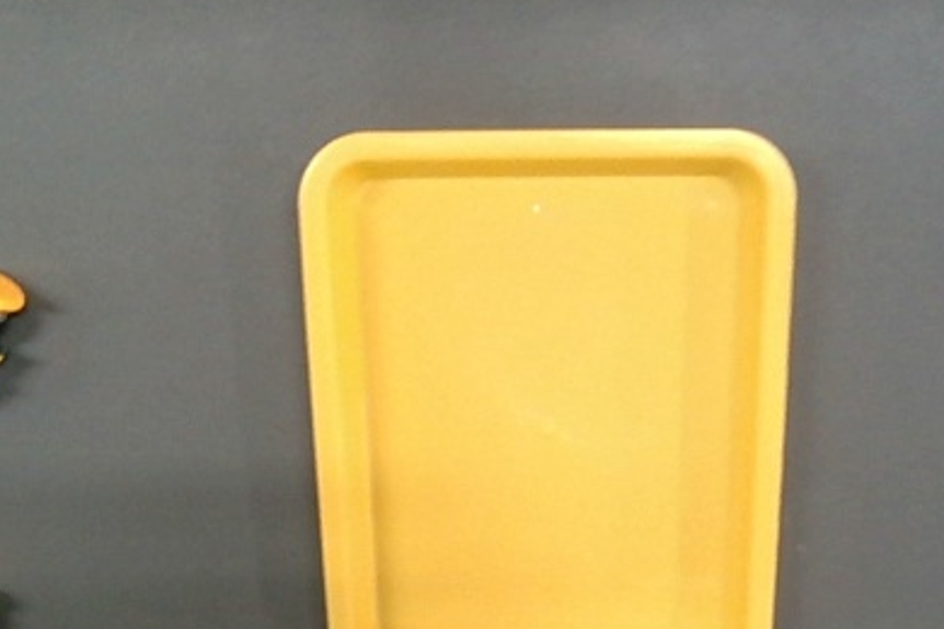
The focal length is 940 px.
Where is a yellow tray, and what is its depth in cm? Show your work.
Location: (548, 143)
Endpoints: (311, 416), (785, 416)
Apparent size = 785 - 311 = 474 px
Physical size ~ 26.8 cm
Distance = focal length * physical size / apparent size = 940 * 26.8 / 474 = 53.1 cm
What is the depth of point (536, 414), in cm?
55.7
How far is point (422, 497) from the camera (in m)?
0.57
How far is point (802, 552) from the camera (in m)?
0.57
